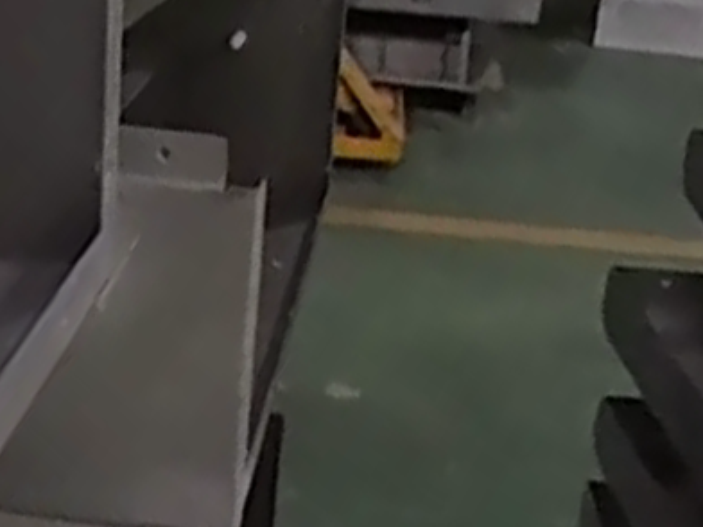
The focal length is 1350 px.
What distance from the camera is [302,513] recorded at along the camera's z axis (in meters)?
1.388

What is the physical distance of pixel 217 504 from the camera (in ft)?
1.635

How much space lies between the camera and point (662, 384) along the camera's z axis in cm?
69.2

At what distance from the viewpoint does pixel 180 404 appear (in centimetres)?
48.8

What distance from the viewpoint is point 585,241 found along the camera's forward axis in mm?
2502

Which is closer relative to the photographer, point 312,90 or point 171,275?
point 171,275

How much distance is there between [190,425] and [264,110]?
0.386 m

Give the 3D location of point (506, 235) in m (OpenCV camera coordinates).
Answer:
(0.289, -0.052, 2.558)

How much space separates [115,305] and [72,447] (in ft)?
0.202

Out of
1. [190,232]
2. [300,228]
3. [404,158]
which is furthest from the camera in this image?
[404,158]

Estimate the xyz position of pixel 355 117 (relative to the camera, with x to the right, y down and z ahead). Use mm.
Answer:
(9, -304, 2815)

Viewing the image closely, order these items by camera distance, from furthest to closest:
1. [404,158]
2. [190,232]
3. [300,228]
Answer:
[404,158], [300,228], [190,232]

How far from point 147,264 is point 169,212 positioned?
0.84 inches

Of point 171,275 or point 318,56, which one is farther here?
point 318,56

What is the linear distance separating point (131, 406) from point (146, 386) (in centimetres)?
1.1

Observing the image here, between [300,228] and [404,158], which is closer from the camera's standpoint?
[300,228]

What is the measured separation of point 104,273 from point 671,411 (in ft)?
1.415

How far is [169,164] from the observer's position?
457mm

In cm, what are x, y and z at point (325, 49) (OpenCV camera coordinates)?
(-1.6, -13.2, 83.1)

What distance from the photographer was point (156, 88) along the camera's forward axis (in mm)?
782

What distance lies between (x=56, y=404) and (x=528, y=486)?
109.9 cm

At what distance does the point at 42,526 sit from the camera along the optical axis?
49.5cm

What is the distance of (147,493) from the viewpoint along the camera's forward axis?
50.2 centimetres
